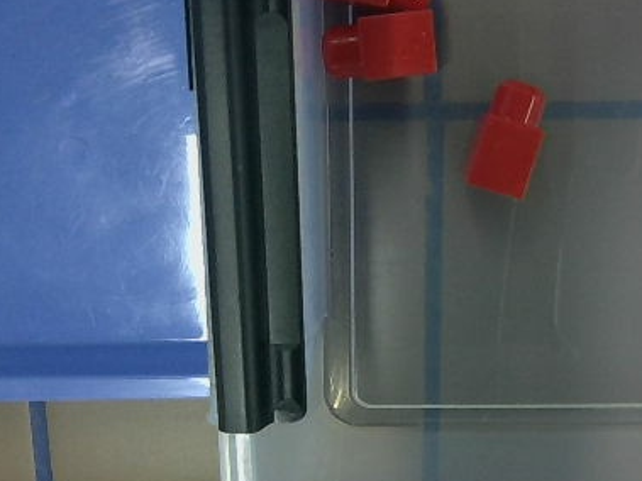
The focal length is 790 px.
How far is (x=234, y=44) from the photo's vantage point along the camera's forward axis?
0.263 meters

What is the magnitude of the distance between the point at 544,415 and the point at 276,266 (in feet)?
0.830

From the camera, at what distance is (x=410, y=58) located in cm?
39.0

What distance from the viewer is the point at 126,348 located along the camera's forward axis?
46.7 cm

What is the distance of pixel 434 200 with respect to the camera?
44.1 cm

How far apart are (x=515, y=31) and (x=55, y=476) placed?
37.9 centimetres

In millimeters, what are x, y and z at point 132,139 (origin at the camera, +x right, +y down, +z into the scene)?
(-104, -56, 446)

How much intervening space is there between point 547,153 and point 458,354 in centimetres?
12.7

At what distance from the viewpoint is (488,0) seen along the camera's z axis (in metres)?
0.419

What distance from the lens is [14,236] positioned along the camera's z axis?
1.514 feet

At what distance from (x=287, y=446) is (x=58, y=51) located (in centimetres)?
25.6

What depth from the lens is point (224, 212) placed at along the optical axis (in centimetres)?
27.3

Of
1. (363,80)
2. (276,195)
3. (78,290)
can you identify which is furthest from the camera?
(78,290)

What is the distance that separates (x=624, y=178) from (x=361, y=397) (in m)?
0.197

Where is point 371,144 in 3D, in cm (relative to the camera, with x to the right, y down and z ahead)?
(2.8, -5.3, 43.8)

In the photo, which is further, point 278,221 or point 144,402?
point 144,402

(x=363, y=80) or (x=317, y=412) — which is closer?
(x=363, y=80)

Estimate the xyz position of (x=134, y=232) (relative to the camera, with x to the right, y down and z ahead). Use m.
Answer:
(-0.106, -0.004, 0.456)

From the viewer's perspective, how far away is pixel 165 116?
1.449ft

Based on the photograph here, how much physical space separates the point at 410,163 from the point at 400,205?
0.024 metres

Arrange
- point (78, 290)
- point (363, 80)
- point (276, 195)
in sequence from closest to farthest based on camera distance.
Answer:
point (276, 195)
point (363, 80)
point (78, 290)

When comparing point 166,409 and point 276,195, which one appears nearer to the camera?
point 276,195

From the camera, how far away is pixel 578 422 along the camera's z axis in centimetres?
46.1
